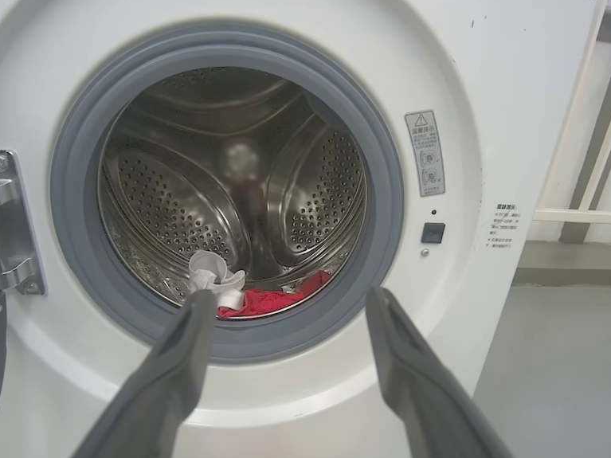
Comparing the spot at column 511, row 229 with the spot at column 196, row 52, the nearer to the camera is the spot at column 196, row 52.
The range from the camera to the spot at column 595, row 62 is 138.7 centimetres.
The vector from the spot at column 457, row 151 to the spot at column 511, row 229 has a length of 9.8 centimetres.
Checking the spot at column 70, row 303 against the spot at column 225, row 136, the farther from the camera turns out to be the spot at column 225, row 136.
